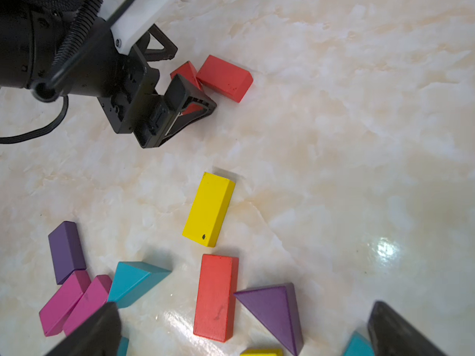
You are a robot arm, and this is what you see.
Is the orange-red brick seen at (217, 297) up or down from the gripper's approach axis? down
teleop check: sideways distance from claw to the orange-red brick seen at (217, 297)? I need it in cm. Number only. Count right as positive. -2.3
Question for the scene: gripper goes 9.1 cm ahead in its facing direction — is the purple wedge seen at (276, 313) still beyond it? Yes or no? No.
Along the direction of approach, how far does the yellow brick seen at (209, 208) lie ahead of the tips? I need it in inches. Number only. 5.3
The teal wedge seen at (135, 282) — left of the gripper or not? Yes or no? Yes.
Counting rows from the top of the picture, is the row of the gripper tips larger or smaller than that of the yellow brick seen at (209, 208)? Larger.
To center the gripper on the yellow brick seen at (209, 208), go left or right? left
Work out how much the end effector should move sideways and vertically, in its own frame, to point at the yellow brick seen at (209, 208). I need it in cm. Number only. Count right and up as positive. [-3.3, -4.3]
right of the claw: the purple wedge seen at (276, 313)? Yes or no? Yes.
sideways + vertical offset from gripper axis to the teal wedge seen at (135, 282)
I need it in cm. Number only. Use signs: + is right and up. [-9.8, -9.5]
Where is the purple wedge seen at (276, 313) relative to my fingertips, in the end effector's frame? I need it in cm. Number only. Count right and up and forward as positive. [2.1, -7.1, 5.5]
